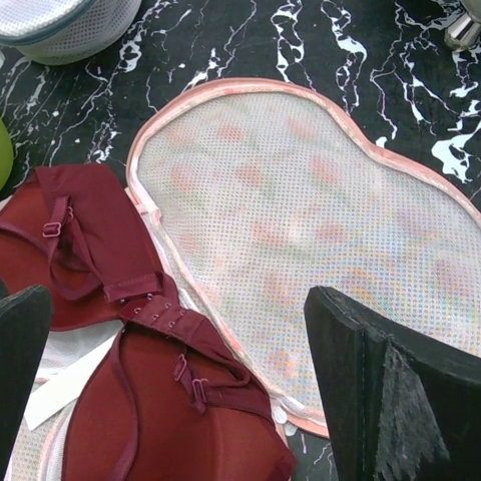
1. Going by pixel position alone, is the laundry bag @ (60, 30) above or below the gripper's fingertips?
above
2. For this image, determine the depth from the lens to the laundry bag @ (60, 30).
approx. 14.7 in
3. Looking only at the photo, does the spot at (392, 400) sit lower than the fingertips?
yes
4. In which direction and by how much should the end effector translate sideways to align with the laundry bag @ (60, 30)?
4.2 in left
